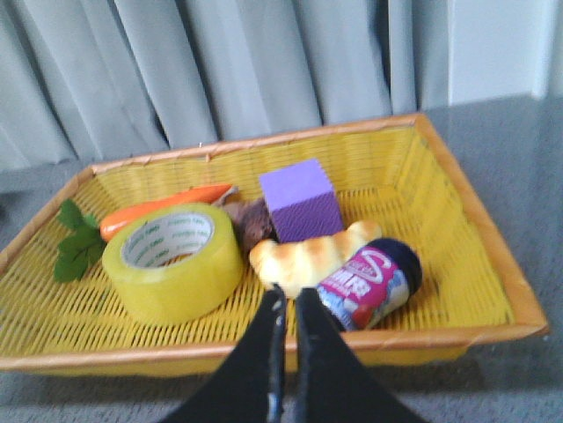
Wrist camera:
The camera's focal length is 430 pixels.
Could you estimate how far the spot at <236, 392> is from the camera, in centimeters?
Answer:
Somewhere near 7.0 centimeters.
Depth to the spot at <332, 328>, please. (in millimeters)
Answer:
89 millimeters from the camera.
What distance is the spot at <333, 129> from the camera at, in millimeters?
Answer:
456 millimeters.
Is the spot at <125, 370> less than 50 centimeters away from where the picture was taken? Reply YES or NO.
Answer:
YES
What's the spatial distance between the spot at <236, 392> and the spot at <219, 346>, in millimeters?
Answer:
I'd say 178 millimeters.
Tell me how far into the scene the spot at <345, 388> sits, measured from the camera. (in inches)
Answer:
Its depth is about 2.7 inches.
